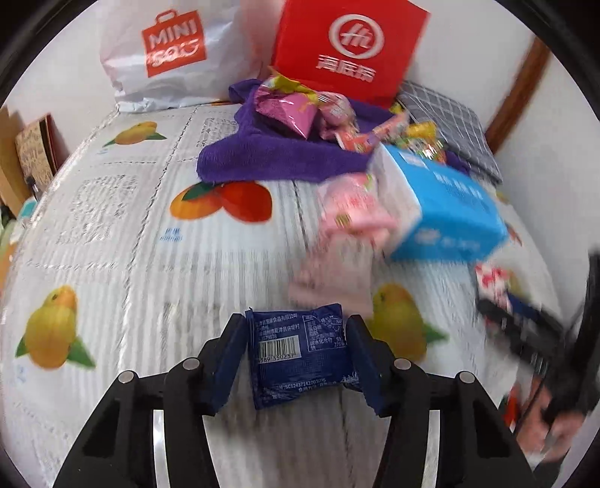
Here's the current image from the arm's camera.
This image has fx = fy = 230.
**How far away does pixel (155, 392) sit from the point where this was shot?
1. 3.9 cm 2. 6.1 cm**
2. 6.1 cm

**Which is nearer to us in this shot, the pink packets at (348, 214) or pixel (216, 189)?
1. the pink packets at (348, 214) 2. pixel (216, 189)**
1. the pink packets at (348, 214)

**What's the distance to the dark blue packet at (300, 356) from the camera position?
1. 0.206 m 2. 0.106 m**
2. 0.106 m

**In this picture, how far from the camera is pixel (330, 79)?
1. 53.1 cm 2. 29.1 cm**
2. 29.1 cm

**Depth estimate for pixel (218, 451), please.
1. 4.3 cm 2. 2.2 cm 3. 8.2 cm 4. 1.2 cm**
3. 8.2 cm

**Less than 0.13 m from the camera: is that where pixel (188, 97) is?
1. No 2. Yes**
1. No

